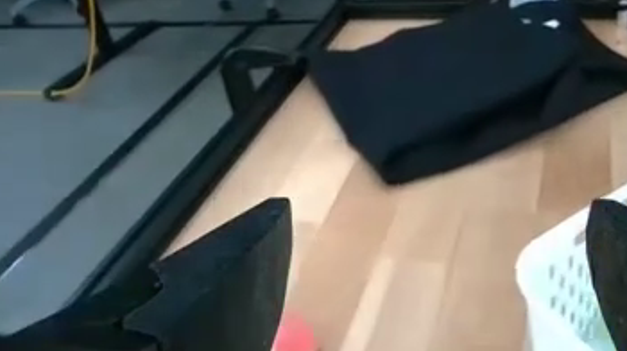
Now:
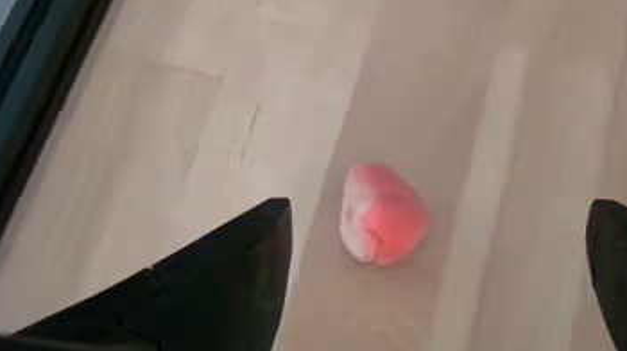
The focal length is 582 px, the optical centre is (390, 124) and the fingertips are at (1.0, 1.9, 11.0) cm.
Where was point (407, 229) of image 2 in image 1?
[305, 349]
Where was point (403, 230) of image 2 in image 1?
[303, 349]
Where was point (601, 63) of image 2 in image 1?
[438, 261]
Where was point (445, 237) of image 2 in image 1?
out of view
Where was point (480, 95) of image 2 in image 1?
[364, 285]
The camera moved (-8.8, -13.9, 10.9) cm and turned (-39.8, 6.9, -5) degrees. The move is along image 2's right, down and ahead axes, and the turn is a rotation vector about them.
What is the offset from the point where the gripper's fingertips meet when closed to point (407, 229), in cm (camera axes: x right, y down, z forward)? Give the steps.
In image 1: (305, 349)
Lens distortion: small
Corrected for the turn = (305, 349) rotated by (39.8, -6.9, 5) degrees = (229, -84)
Shift in y = -84 - 229 = -313 px
Pixels from centre = -84 - 124 = -208 px
Depth = (focal length * move down - pixels from centre * move ahead) / shift = (582 * (-13.9) - (-208) * 10.9) / (-313) = (-8089.8 - (-2267.2)) / (-313) = -5822.6 / (-313) = 18.6 cm
Right of the camera = (x - centre x) * depth / focal length = (407 - 390) * 18.6 / 582 = 0.5 cm
Down from the camera = (y - centre y) * depth / focal length = (229 - 124) * 18.6 / 582 = 3.4 cm
From the fingertips = (right, down, depth) - fingertips = (0.5, 3.4, 18.6) - (1.0, 1.9, 11.0) = (-0.5, 1.5, 7.6) cm
If I closed now, would that point be between the fingertips? no
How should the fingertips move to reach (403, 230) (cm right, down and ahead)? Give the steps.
In image 1: (303, 349)
Lens distortion: small
Corrected for the turn = (303, 349) rotated by (39.8, -6.9, 5) degrees = (227, -84)
Shift in y = -84 - 230 = -314 px
Pixels from centre = -84 - 124 = -208 px
Depth = (focal length * move down - pixels from centre * move ahead) / shift = (582 * (-13.9) - (-208) * 10.9) / (-314) = (-8089.8 - (-2267.2)) / (-314) = -5822.6 / (-314) = 18.5 cm
Right of the camera = (x - centre x) * depth / focal length = (403 - 390) * 18.5 / 582 = 0.4 cm
Down from the camera = (y - centre y) * depth / focal length = (230 - 124) * 18.5 / 582 = 3.4 cm
From the fingertips = (right, down, depth) - fingertips = (0.4, 3.4, 18.5) - (1.0, 1.9, 11.0) = (-0.6, 1.5, 7.5) cm
If I closed now, would that point be between the fingertips? no
